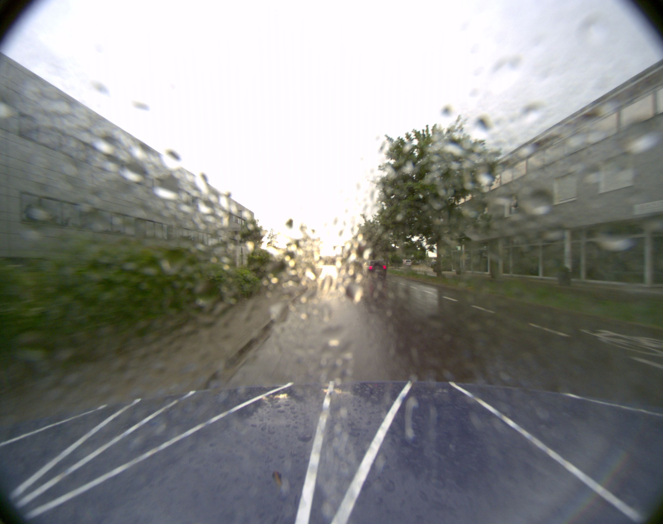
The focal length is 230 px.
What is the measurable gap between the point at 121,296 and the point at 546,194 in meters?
19.5

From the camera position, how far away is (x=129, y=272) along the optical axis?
4259 millimetres

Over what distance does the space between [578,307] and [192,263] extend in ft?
35.2

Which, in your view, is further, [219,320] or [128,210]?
[128,210]

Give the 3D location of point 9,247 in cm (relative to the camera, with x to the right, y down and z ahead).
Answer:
(-1547, -82, 1115)

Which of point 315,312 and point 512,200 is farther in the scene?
point 512,200

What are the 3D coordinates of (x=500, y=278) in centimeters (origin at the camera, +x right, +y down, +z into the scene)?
(1289, 105, 1790)

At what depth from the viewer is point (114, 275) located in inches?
152

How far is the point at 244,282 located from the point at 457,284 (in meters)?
10.7

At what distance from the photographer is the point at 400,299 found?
405 inches

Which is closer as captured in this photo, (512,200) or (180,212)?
(512,200)

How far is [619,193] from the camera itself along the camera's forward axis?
10.2 m

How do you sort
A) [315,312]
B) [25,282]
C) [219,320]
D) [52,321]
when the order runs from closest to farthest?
[25,282] < [52,321] < [219,320] < [315,312]

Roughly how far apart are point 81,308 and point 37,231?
15.0 meters

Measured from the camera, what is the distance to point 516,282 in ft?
53.0

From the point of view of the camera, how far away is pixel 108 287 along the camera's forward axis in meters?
3.44

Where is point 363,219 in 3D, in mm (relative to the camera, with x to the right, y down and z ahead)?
(4320, -6234, 32391)

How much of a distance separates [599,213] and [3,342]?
732 inches

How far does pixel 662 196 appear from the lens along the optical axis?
8.90m

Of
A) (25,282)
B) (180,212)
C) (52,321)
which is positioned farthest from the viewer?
(180,212)

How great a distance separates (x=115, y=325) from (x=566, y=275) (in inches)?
693

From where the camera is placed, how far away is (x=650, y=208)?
9240 mm

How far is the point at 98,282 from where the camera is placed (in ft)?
11.8
